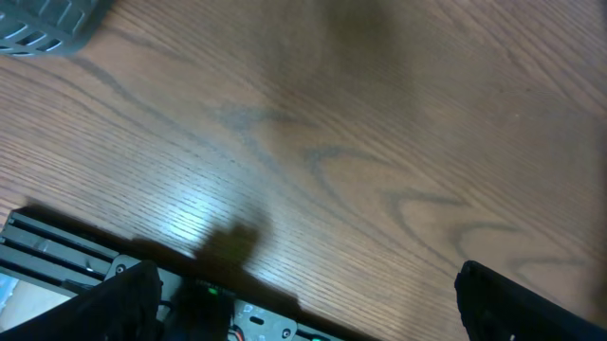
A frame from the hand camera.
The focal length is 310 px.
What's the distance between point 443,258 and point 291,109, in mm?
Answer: 263 mm
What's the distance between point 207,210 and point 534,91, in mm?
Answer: 425 mm
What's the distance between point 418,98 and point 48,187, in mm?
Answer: 412 mm
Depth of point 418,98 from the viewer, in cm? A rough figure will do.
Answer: 36 cm
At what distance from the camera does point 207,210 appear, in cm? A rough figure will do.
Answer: 34 cm
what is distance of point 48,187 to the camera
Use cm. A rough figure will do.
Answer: 31 cm
